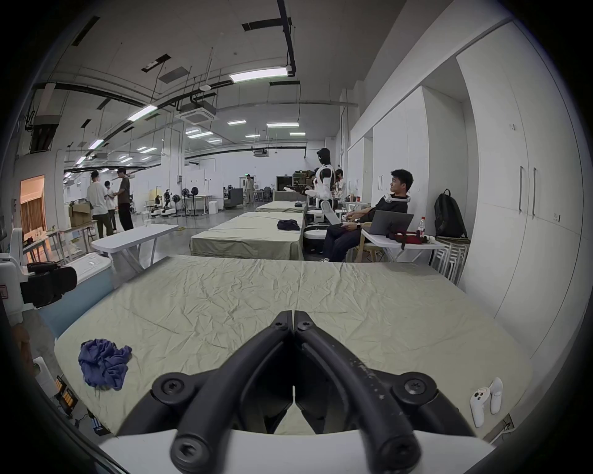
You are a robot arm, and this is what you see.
Between the spot at (294, 116) and the spot at (186, 277), the one closer to the camera is the spot at (186, 277).
The spot at (350, 126) sits 543 cm from the camera.
The range from the camera to the spot at (160, 148) is 607 cm.
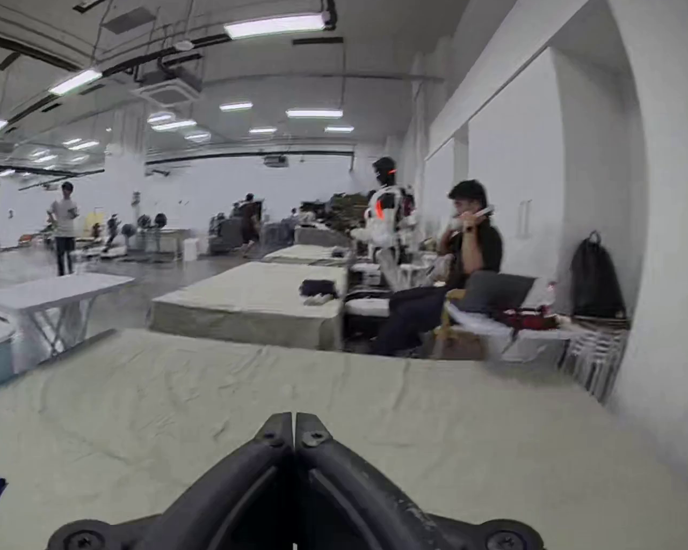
Between the spot at (385, 74) and the spot at (397, 121), the one closer to the camera is the spot at (385, 74).
The spot at (427, 212) sits 533 cm from the camera.
The range from the camera to the spot at (88, 313) is 97 cm.
